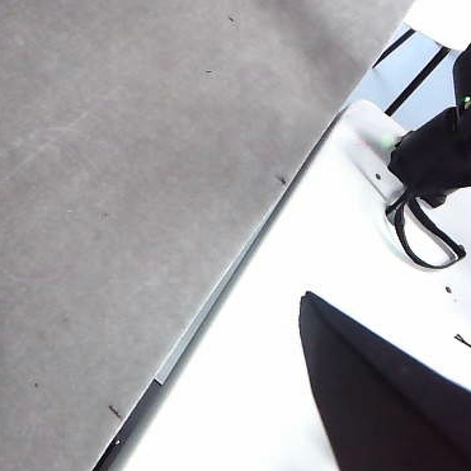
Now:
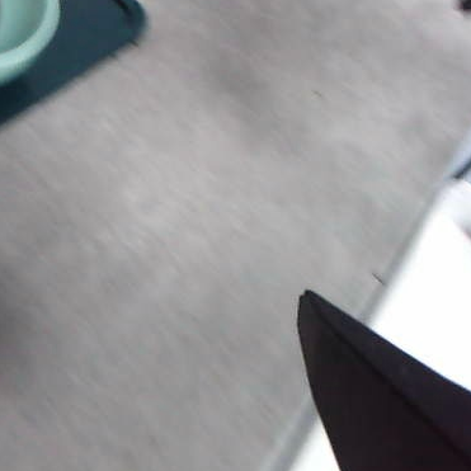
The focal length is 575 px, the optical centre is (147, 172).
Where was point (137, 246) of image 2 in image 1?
[51, 152]
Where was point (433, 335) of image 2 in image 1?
[335, 235]
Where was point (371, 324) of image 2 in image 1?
[277, 224]
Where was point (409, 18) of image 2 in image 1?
out of view
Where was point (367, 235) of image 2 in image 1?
[275, 147]
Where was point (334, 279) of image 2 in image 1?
[243, 185]
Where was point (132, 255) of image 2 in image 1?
[46, 160]
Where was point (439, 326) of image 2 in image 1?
[341, 227]
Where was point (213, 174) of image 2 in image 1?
[127, 89]
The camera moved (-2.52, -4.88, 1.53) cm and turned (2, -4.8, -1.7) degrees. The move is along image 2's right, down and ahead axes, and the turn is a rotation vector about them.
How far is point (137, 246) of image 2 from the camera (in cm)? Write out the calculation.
Match in image 1: (51, 152)
Lens distortion: small
Corrected for the turn = (51, 152) rotated by (-2, 4.8, 1.7) degrees = (100, 170)
Shift in y = 170 − 246 = -76 px
Pixels from centre = 170 − 172 = -2 px
Depth = (focal length × move down − pixels from centre × move ahead) ÷ shift = (575 × (-4.88) − (-2) × 1.53) ÷ (-76) = (-2806 − (-3.06)) ÷ (-76) = -2802.94 ÷ (-76) = 36.9 cm
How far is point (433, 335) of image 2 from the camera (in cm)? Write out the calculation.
Match in image 1: (335, 235)
Lens distortion: small
Corrected for the turn = (335, 235) rotated by (-2, 4.8, 1.7) degrees = (389, 264)
Shift in y = 264 − 335 = -71 px
Pixels from centre = 264 − 172 = 92 px
Depth = (focal length × move down − pixels from centre × move ahead) ÷ shift = (575 × (-4.88) − 92 × 1.53) ÷ (-71) = (-2806 − 140.76) ÷ (-71) = -2946.76 ÷ (-71) = 41.5 cm
